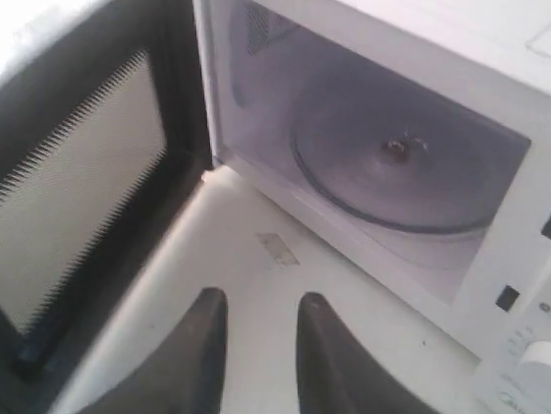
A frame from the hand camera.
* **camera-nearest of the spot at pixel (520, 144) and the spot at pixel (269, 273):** spot at pixel (520, 144)
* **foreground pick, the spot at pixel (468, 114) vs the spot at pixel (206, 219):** spot at pixel (468, 114)
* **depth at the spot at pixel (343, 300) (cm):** 45.6
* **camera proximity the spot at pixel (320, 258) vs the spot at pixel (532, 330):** spot at pixel (532, 330)
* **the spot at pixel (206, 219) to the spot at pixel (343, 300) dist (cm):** 17.1
